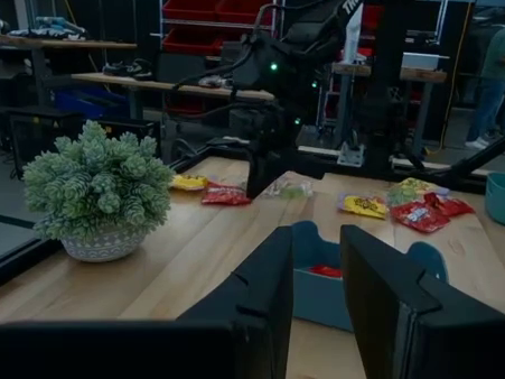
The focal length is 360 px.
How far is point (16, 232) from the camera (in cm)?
203.4
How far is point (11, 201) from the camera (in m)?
2.407
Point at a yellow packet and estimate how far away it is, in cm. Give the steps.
Location: (363, 205)
Opposite edges: (340, 201), (386, 209)
Apparent span = sqrt((386 - 340)^2 + (209 - 201)^2) = 47 px
True span: about 7.6 cm
Depth = focal length * true span / apparent span = 360 * 7.6 / 47 = 58.2 cm
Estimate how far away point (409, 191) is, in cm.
65.0
